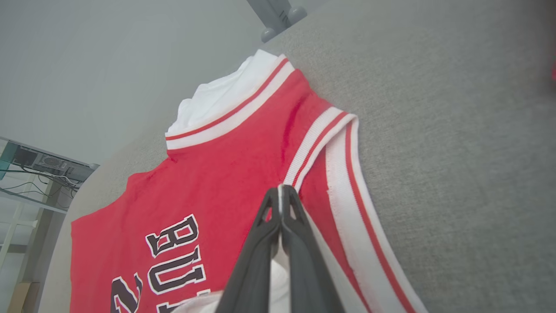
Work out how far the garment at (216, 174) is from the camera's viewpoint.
7.1 inches

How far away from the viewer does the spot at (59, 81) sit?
19.9 inches

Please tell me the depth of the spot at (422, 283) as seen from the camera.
3.8 inches

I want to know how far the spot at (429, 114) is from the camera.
4.7 inches

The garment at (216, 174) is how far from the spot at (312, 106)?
3.8 inches

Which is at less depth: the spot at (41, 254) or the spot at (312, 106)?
The spot at (312, 106)

